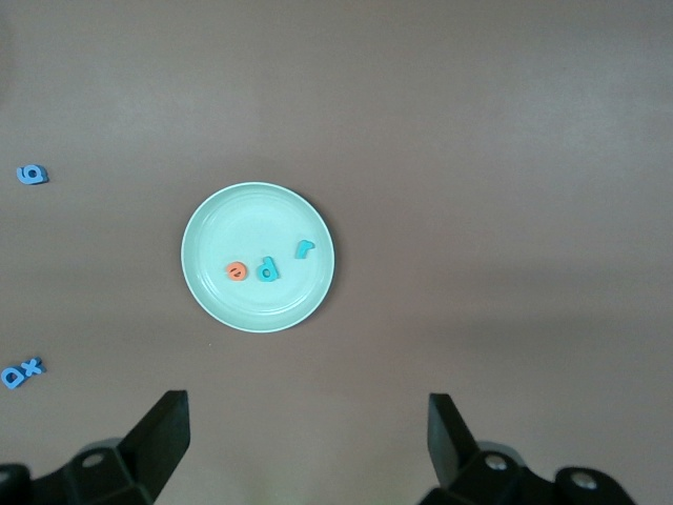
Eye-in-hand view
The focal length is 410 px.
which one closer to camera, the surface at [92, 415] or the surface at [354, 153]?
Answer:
The closer one is the surface at [354, 153].
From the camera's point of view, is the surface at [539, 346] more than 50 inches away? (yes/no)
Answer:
no
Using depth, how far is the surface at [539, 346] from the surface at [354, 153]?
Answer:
14.5 inches
